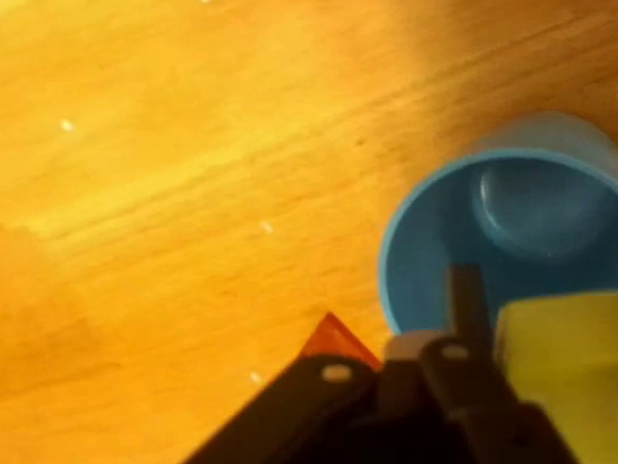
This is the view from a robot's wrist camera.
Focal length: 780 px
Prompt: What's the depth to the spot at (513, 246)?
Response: Approximately 267 millimetres

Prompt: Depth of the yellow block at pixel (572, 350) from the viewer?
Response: Approximately 143 millimetres

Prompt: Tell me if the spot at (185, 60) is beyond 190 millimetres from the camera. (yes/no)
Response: Yes

